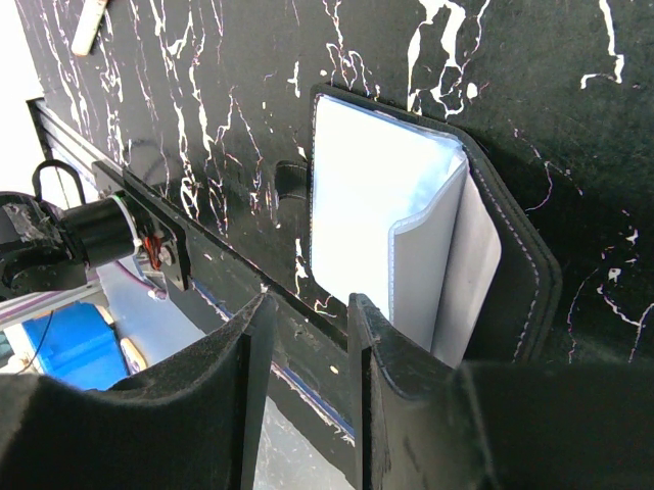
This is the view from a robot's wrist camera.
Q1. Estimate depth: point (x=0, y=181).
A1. about 0.640 m

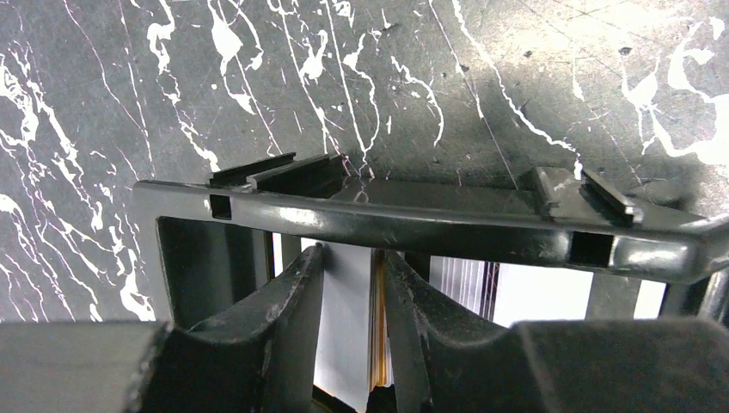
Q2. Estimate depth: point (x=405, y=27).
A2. about 0.146 m

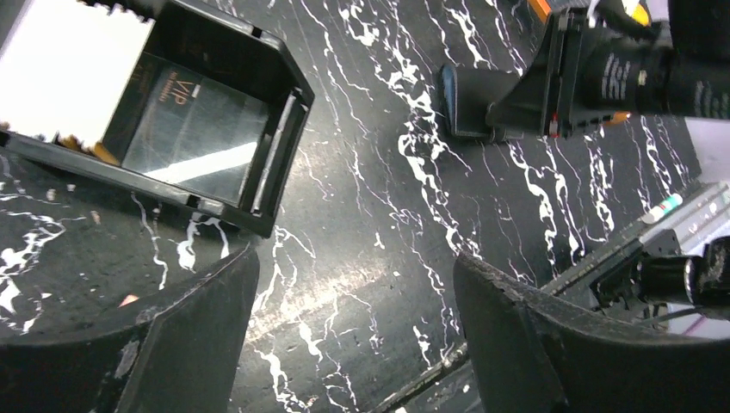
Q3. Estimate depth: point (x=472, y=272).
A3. about 0.120 m

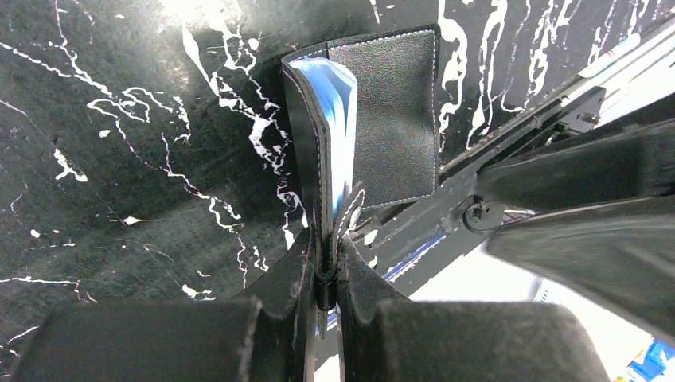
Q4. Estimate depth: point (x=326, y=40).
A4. about 0.167 m

